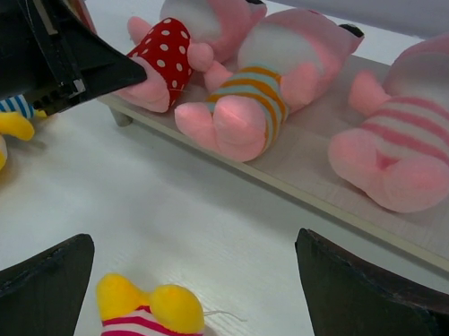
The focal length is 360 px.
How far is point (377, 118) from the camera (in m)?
0.279
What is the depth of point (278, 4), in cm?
60.4
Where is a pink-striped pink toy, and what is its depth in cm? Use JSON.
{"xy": [428, 116], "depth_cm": 26.3}
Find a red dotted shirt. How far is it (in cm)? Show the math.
Location: (163, 47)
Edges: (149, 31), (188, 81)
Apparent size = √((188 - 149)² + (81 - 31)²) = 63 px
Physical size ≈ 6.5 cm
Depth = focal length · physical size / apparent size = 360 · 6.5 / 63 = 37.1 cm
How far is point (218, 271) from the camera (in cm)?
35.8
